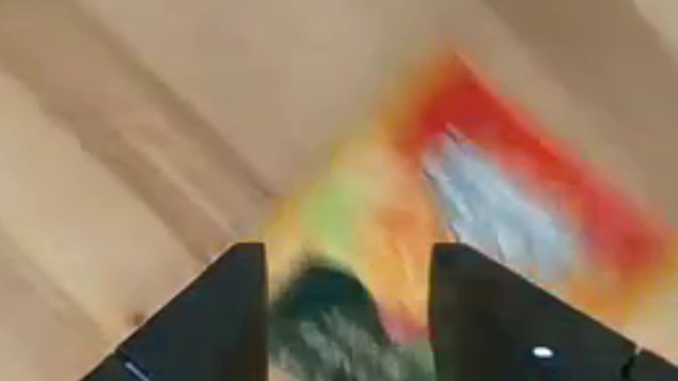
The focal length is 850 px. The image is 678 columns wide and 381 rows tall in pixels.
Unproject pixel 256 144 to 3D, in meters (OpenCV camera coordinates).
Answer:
(-0.017, -0.009, 0.169)

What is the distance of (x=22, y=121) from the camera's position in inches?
6.97

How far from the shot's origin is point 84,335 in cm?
19.5

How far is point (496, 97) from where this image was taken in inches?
6.18

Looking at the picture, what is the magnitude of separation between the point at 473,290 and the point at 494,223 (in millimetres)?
76

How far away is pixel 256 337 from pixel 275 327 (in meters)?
0.099

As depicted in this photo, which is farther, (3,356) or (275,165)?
(3,356)

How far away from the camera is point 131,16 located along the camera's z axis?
0.535ft

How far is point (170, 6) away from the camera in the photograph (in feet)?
0.529

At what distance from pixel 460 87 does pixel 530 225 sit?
30mm

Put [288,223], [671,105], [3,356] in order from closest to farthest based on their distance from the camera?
[671,105]
[288,223]
[3,356]

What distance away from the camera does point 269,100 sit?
0.165m

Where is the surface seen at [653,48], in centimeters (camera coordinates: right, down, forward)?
(5.4, -2.5, 14.9)

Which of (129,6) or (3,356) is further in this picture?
(3,356)

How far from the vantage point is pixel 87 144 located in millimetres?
177

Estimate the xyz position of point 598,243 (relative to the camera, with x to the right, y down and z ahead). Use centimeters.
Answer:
(4.9, 1.0, 16.4)

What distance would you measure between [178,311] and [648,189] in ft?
0.344

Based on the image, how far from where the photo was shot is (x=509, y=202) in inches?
6.46

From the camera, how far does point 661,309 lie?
167mm

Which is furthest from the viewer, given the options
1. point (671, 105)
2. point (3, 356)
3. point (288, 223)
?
point (3, 356)

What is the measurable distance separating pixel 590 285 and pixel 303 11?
0.076 m

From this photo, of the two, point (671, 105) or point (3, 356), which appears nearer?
point (671, 105)

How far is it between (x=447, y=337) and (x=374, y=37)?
2.86 inches
